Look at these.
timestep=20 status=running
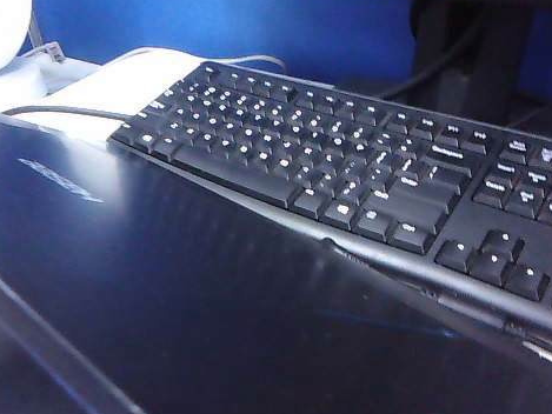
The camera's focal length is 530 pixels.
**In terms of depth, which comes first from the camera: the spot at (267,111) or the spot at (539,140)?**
spot at (539,140)

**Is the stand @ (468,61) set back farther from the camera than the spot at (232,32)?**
No

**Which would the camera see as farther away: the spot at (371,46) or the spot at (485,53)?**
spot at (371,46)

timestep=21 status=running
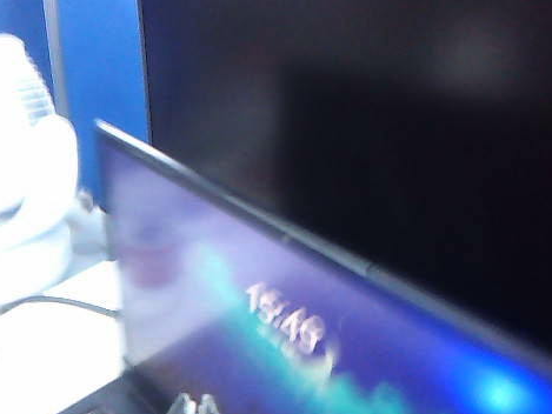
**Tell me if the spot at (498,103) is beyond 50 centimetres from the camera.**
No

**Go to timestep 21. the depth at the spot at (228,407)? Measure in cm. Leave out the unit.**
35.5

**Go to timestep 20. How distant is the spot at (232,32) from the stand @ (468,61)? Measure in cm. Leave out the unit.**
32.1

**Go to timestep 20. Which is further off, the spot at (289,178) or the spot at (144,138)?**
spot at (144,138)

